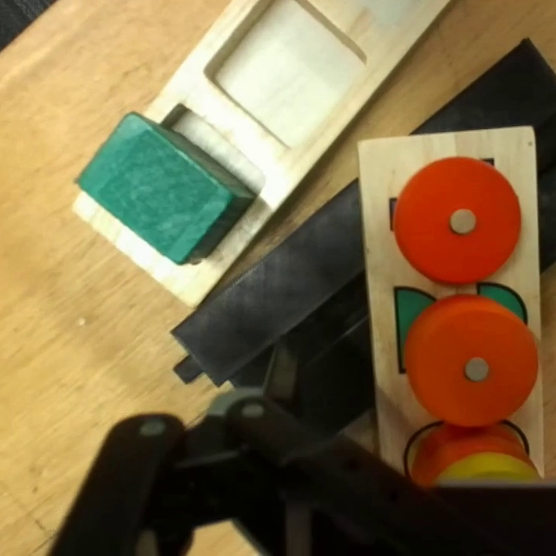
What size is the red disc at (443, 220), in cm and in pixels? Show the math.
Real size ≈ 3.6 cm
Endpoints: (393, 220), (520, 220)
Apparent size = 520 - 393 = 127 px
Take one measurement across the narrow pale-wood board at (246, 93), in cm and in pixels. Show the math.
Real size ≈ 5.4 cm
Endpoints: (194, 50), (320, 155)
Apparent size = √((320 - 194)² + (155 - 50)²) = 164 px
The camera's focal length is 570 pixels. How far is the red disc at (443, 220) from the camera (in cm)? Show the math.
Depth = focal length × real size / apparent size = 570 × 3.6 / 127 = 16.2 cm
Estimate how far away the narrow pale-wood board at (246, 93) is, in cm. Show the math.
Depth = focal length × real size / apparent size = 570 × 5.4 / 164 = 18.8 cm
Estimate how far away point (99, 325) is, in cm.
20.8
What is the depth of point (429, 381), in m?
0.16
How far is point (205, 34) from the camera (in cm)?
19.7
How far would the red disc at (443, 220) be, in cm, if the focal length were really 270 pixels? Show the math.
Depth = focal length × real size / apparent size = 270 × 3.6 / 127 = 7.7 cm
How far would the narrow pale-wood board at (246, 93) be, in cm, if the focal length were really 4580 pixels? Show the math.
Depth = focal length × real size / apparent size = 4580 × 5.4 / 164 = 150.8 cm
